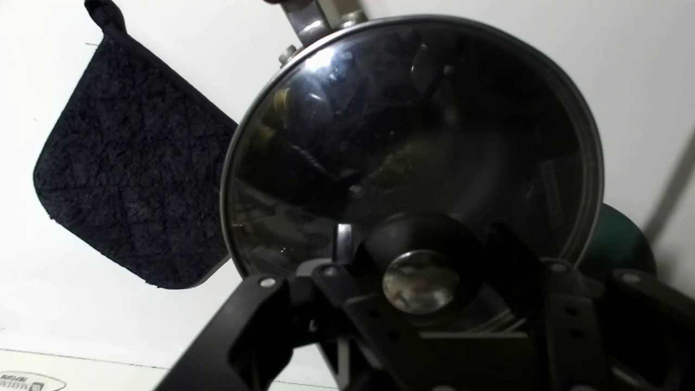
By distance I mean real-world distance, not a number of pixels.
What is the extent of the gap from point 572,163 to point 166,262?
0.314 meters

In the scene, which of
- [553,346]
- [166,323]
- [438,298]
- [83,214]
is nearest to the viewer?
[553,346]

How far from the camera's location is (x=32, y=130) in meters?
0.304

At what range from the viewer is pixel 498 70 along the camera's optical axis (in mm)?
176

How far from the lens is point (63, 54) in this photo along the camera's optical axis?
0.918 feet

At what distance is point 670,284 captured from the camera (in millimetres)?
371

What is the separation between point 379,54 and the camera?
0.563 ft

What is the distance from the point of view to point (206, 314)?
0.374m

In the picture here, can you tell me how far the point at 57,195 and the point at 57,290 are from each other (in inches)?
4.14

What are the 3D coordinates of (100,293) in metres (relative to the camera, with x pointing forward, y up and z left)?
(0.365, -0.088, 0.227)

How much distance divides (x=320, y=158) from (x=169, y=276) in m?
0.232

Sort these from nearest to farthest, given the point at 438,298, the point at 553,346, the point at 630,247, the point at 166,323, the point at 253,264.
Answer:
the point at 553,346
the point at 438,298
the point at 253,264
the point at 630,247
the point at 166,323

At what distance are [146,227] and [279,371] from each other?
0.848 ft

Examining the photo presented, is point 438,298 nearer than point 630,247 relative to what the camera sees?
Yes

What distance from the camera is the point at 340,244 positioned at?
5.66 inches

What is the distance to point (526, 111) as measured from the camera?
184 millimetres

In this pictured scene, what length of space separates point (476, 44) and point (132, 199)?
278mm

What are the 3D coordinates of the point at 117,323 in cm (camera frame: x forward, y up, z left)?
(37.9, -12.0, 22.1)

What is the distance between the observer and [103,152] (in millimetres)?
302

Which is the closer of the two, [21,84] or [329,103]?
[329,103]

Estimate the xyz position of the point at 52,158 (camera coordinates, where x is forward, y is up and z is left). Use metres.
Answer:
(0.306, 0.030, 0.228)

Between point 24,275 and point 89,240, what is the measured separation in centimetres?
8.5

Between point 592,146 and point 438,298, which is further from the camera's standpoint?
point 592,146
